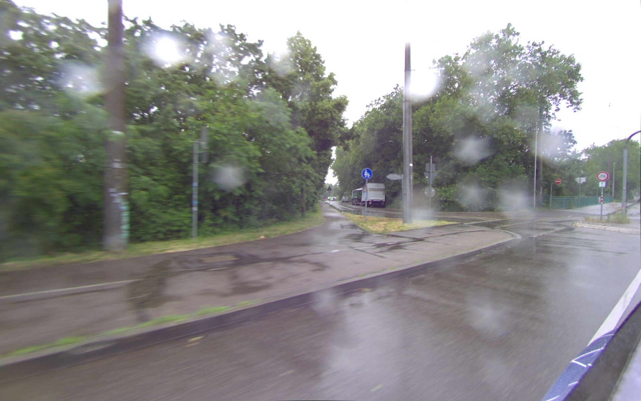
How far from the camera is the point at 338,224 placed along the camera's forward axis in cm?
1658

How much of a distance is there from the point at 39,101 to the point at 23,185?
4.49 m

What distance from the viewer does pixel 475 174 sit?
32655 mm

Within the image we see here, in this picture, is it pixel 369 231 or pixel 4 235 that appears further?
pixel 369 231

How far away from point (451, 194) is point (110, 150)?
105 ft

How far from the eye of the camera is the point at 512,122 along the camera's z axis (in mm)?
29866

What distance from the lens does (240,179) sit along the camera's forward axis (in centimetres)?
1220

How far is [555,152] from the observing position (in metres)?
36.8

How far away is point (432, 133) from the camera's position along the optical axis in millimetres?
39450

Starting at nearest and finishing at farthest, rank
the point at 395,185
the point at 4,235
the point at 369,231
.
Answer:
the point at 4,235
the point at 369,231
the point at 395,185

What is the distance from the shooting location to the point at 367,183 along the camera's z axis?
54335mm

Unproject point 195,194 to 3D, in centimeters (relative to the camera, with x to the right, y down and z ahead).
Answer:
(-403, -8, 1107)

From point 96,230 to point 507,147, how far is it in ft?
120

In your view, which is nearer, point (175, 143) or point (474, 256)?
point (474, 256)

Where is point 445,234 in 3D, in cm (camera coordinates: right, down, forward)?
(458, 130, 1176)

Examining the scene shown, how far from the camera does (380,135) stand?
44.9 m

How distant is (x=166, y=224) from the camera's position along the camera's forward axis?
9726mm

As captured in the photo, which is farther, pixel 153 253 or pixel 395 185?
pixel 395 185

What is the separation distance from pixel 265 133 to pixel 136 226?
5.24 meters

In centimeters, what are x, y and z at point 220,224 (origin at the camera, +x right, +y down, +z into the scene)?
(-335, 94, 1160)

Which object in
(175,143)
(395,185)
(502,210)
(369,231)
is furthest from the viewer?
(395,185)

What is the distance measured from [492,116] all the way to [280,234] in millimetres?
30160

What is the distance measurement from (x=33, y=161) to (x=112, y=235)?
85.3 inches
